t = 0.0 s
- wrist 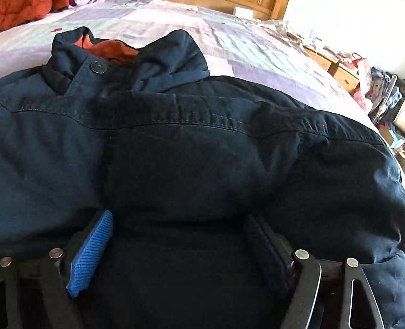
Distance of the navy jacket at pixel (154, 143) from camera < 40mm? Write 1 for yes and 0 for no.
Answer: 0
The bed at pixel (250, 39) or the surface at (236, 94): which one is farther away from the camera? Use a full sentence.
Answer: When the bed at pixel (250, 39) and the surface at (236, 94) are compared by camera distance, the farther is the bed at pixel (250, 39).
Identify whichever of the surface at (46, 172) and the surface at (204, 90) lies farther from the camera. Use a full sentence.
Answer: In terms of distance to the camera, between the surface at (46, 172) and the surface at (204, 90) the larger belongs to the surface at (204, 90).
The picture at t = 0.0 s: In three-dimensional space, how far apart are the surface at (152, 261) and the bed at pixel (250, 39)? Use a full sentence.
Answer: The surface at (152, 261) and the bed at pixel (250, 39) are 759mm apart.
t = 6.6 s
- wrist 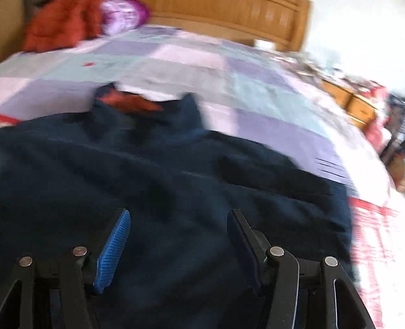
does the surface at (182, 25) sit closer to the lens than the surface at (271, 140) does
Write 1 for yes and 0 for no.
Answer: 0
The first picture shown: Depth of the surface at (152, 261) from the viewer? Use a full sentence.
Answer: Along the camera's viewing axis, the surface at (152, 261) is 88mm out.
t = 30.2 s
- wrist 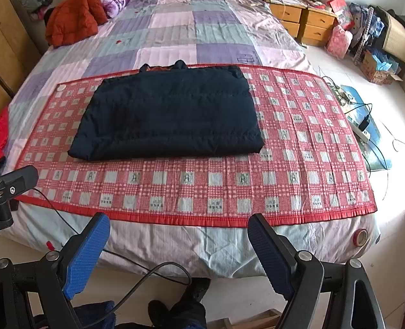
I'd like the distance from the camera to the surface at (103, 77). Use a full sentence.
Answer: The distance from the camera to the surface at (103, 77) is 856mm.
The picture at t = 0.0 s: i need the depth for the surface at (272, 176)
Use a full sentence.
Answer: In camera coordinates, the surface at (272, 176) has a depth of 113mm.
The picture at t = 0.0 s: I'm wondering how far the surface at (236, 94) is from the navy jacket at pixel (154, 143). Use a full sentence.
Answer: The actual distance between the navy jacket at pixel (154, 143) and the surface at (236, 94) is close to 114mm.
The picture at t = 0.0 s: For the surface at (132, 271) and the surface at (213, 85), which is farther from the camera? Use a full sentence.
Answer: Between the surface at (132, 271) and the surface at (213, 85), the greater distance from the camera belongs to the surface at (213, 85).
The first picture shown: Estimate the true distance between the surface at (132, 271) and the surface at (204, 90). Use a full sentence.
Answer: A string stretched from the surface at (132, 271) to the surface at (204, 90) would measure 159mm.
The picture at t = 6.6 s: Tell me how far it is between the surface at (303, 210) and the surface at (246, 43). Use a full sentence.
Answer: The 3D distance between the surface at (303, 210) and the surface at (246, 43) comes to 1560mm.
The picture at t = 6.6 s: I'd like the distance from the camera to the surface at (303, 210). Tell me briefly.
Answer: From the lens, the surface at (303, 210) is about 208mm away.
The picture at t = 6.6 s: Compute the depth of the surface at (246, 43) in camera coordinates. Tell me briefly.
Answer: The camera depth at the surface at (246, 43) is 1358mm.
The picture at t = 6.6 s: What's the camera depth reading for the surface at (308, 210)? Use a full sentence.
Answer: Looking through the camera, the surface at (308, 210) is about 209mm away.
